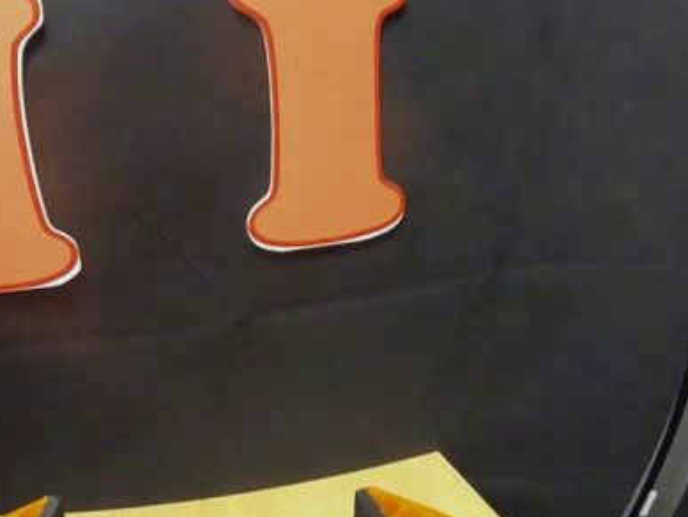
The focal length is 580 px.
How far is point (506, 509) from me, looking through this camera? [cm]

80.9 cm

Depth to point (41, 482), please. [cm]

56.3 cm

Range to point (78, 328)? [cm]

49.0 cm

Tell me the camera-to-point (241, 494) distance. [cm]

68.4 cm

